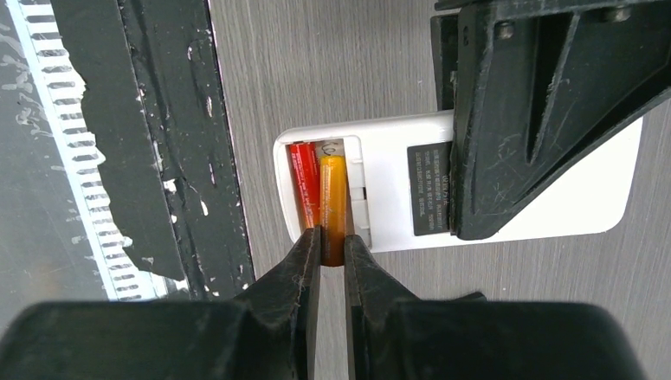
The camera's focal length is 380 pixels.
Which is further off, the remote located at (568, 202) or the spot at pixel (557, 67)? the remote located at (568, 202)
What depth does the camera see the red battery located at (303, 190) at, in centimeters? about 14.8 centimeters
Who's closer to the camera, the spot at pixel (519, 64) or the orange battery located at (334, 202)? the spot at pixel (519, 64)
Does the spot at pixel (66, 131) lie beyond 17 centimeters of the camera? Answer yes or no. yes
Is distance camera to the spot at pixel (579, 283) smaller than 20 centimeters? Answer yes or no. no
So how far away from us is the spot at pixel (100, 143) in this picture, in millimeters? about 293 millimeters
